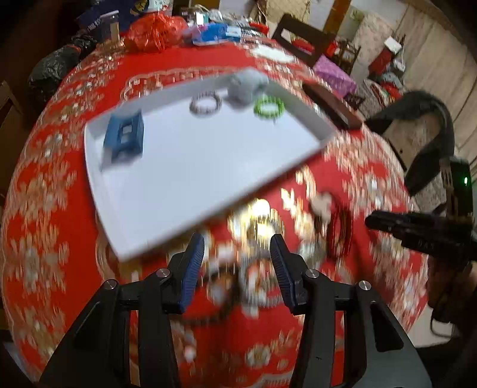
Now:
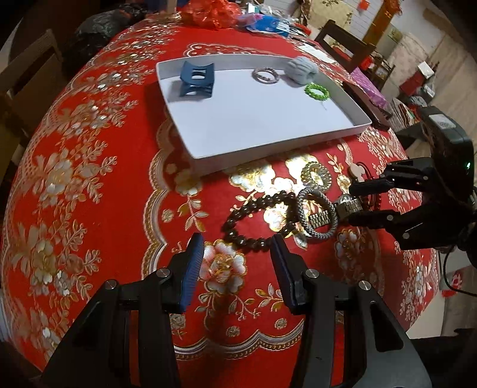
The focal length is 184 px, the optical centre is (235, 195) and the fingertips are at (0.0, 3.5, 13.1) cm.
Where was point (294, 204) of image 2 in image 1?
[237, 277]
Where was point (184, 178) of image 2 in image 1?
[125, 262]
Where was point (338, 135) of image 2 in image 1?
[296, 163]
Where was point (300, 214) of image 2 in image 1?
[245, 286]
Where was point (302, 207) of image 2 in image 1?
[247, 277]
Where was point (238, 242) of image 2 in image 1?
[192, 321]
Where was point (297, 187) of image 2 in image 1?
[241, 252]
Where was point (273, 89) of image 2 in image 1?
[214, 120]
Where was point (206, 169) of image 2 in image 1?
[139, 255]
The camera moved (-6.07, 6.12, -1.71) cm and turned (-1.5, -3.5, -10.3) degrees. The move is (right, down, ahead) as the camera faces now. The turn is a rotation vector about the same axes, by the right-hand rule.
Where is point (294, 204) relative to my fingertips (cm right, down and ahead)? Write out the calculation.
Match in image 1: (237, 277)
Lens distortion: small
With the camera's turn undone = (237, 277) rotated by (1.5, 3.5, 10.3) degrees = (234, 271)
Shift in y = 271 − 204 = 67 px
Pixels from centre = 271 − 195 = 76 px
Depth = (focal length × move down − pixels from centre × move ahead) / shift = (184 × 6.12 − 76 × (-1.71)) / 67 = (1126.08 − (-129.96)) / 67 = 1256.04 / 67 = 18.7 cm
Right of the camera ≈ 6.2 cm
Down from the camera ≈ 1.0 cm
Offset = (right, down, depth) − fingertips = (6.2, 1.0, 18.7) − (0.0, 3.5, 13.1) = (6.2, -2.5, 5.6) cm
Between the fingers? no
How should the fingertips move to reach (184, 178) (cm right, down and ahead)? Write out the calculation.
Match in image 1: (125, 262)
Lens distortion: too large to triangulate
Depth ≈ 17.7 cm
Right of the camera ≈ -5.1 cm
Down from the camera ≈ -1.8 cm
Offset = (right, down, depth) − fingertips = (-5.1, -1.8, 17.7) − (0.0, 3.5, 13.1) = (-5.1, -5.3, 4.6) cm
Between the fingers? no
